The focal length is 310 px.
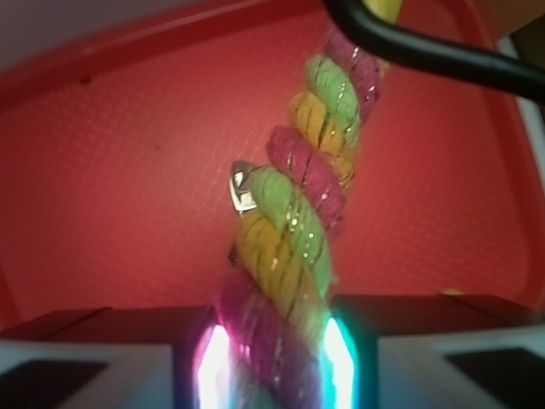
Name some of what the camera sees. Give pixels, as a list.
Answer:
- rope (300, 216)
- black cable (427, 54)

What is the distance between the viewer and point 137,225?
20.2 cm

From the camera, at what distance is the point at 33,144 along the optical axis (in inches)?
7.59

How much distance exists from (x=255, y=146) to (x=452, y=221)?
0.526ft

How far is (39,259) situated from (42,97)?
0.362ft

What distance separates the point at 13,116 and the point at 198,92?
5.06 inches

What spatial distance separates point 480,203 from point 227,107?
0.21 metres

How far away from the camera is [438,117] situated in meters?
0.23

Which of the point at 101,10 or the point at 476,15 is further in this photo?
the point at 476,15

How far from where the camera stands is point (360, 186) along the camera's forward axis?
0.22 metres

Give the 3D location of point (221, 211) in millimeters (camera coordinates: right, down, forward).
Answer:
(-35, 5, 210)

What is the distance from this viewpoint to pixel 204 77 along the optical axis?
209 mm

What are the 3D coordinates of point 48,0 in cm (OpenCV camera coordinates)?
(-15.1, -13.9, 18.5)

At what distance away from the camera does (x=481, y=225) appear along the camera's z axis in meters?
0.24

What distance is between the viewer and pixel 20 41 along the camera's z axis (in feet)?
0.59

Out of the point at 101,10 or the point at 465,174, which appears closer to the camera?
the point at 101,10

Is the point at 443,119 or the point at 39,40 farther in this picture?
the point at 443,119

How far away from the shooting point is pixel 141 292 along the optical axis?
0.20 m
